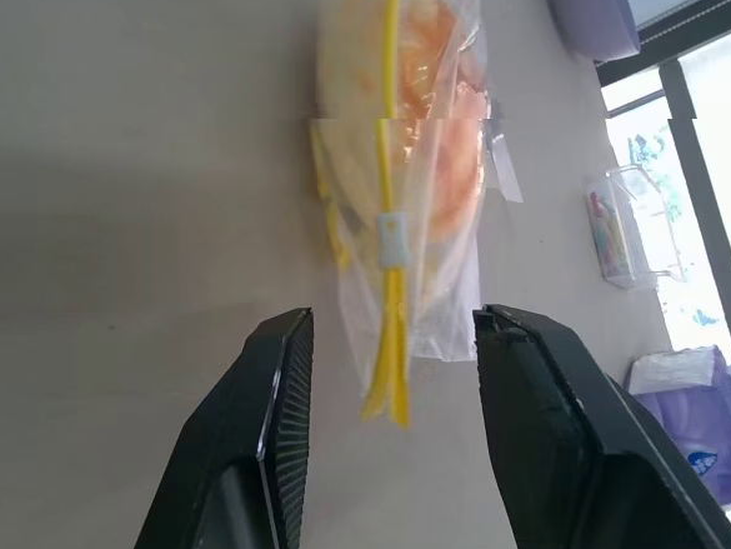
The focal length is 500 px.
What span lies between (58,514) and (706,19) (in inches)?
39.43

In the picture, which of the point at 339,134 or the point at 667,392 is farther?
the point at 667,392

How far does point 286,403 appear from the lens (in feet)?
0.228

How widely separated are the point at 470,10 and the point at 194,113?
0.091 meters

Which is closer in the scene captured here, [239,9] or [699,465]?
[239,9]

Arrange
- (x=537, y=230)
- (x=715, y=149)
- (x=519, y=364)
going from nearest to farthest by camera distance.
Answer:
(x=519, y=364) → (x=537, y=230) → (x=715, y=149)

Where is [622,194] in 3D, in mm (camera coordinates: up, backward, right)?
(71, -440, 228)

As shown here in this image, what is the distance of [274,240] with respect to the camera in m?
0.140

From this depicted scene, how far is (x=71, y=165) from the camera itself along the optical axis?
101 millimetres

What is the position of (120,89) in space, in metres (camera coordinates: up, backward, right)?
(0.044, -0.114, -0.058)

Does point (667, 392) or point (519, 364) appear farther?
point (667, 392)

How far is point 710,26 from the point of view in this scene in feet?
2.522

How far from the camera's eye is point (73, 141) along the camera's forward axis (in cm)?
10.2

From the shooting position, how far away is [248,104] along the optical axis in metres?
0.146

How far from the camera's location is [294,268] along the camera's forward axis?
143mm

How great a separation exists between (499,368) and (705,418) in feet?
1.184

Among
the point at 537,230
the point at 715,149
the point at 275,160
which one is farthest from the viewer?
the point at 715,149

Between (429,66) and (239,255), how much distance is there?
72 mm

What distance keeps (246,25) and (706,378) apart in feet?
1.267

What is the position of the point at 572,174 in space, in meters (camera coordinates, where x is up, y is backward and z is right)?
(0.090, -0.447, 0.187)

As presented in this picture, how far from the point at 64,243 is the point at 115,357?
0.025m

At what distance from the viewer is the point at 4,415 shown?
0.081 meters

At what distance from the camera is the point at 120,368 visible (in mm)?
98
